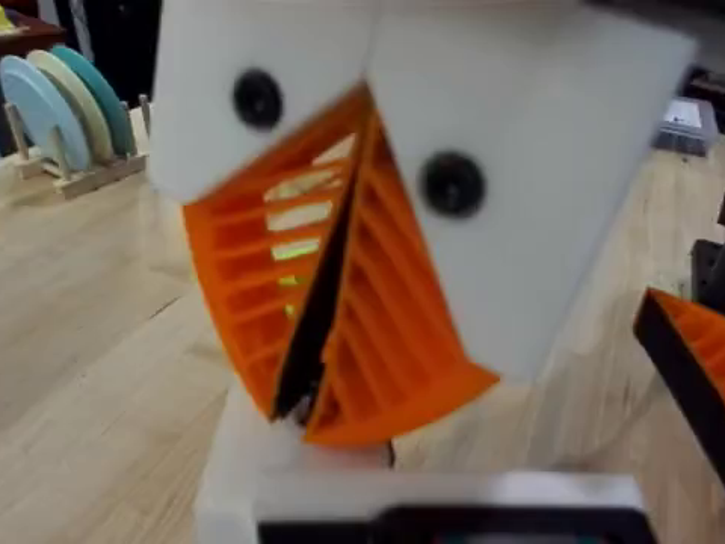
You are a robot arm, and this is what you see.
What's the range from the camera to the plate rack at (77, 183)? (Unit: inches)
22.0 inches from the camera.

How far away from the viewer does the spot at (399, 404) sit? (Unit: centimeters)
It's about 13.2 centimeters away.

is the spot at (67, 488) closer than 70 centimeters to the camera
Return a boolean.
True

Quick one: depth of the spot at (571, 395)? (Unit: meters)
I'd say 0.378 meters.

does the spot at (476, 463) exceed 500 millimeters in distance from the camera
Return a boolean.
False

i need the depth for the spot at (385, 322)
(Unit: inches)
The spot at (385, 322) sits about 5.1 inches away.

